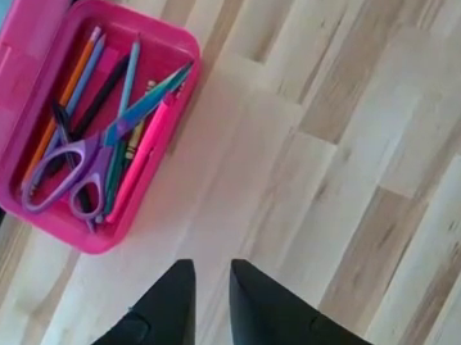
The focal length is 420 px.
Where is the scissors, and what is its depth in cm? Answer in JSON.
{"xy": [91, 149], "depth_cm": 39.6}
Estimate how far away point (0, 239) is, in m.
0.439
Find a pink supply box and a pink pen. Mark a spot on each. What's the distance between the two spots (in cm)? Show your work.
Pink supply box: at (49, 26), depth ≈ 29.1 cm
Pink pen: at (154, 128), depth ≈ 39.3 cm
Difference across the image ≈ 8.7 cm
Depth difference = 39.3 − 29.1 = 10.2 cm
Straight-line distance = √(difference across the image² + depth difference²) = √(8.7² + 10.2²) = 13.4 cm
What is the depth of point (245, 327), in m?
0.087
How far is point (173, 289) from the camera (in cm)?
8.7
